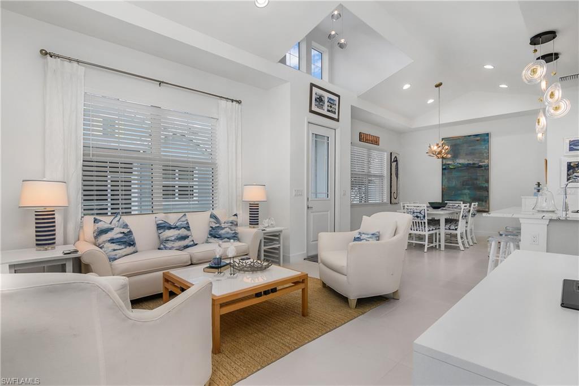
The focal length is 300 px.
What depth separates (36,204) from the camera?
8.64 feet

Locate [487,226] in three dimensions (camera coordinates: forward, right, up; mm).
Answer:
(7402, 4883, -831)

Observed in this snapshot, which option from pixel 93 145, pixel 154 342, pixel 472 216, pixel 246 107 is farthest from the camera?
pixel 472 216

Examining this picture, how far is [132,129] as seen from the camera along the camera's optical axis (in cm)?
371

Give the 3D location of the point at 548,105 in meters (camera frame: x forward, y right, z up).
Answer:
(3.51, 3.03, 1.02)

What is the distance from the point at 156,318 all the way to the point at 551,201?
373 centimetres

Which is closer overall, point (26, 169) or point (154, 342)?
point (154, 342)

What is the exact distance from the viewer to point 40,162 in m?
3.08

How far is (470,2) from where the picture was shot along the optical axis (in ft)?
12.7

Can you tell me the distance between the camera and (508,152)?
23.2 feet

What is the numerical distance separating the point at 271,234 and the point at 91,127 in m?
2.68

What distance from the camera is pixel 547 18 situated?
3248 mm

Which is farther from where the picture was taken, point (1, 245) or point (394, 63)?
point (394, 63)

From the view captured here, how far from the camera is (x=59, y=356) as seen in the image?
3.07ft

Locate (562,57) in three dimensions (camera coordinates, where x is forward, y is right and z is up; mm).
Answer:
(4230, 3860, 1912)

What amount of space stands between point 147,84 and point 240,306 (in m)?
3.12

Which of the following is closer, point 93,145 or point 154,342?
point 154,342

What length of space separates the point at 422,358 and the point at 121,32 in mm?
3994

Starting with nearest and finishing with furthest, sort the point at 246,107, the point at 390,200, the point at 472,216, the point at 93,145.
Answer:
the point at 93,145 < the point at 246,107 < the point at 472,216 < the point at 390,200

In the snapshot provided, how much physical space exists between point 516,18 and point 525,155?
4028 millimetres

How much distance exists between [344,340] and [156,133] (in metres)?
3.32

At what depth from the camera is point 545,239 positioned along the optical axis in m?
2.73

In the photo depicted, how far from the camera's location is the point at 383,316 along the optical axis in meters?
2.69
